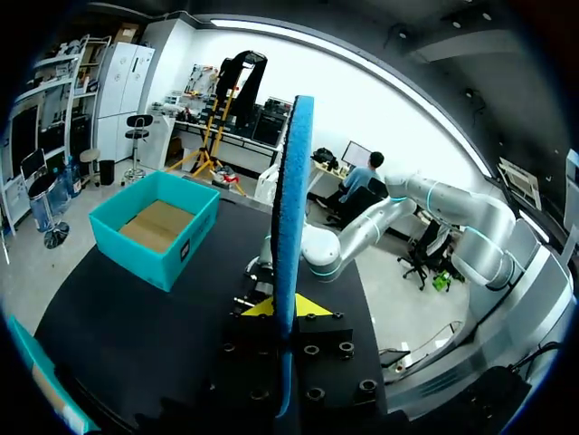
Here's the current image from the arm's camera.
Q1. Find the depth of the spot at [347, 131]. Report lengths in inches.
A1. 106 inches

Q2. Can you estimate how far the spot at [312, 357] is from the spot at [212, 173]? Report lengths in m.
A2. 2.25 meters

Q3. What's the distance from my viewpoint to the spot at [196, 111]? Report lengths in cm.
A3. 253 centimeters

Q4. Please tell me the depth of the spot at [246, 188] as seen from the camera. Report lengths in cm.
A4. 279 centimeters

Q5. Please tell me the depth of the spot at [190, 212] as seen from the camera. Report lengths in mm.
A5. 699 millimeters

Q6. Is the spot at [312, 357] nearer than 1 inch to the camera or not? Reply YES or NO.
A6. NO

